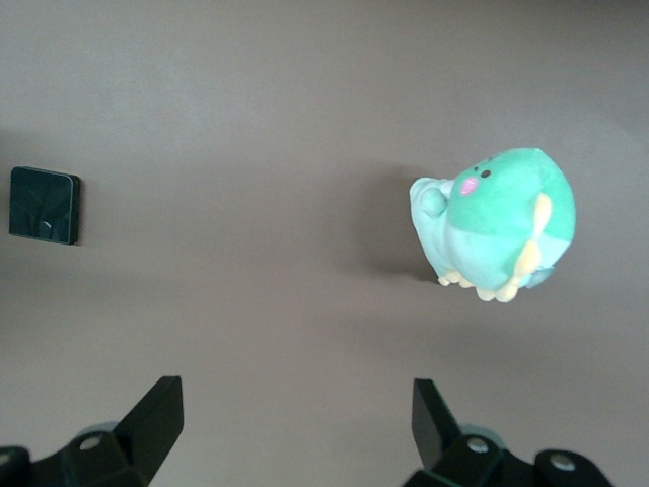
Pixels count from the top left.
(1) Need to know if the spot located at (46, 206) is further from the camera than the surface at (547, 440). Answer yes or no.
Solution: No
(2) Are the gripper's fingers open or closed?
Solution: The gripper's fingers are open, with a wide gap between them.
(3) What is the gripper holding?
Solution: Nothing
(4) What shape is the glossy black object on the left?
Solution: It is roughly square with slightly rounded corners.
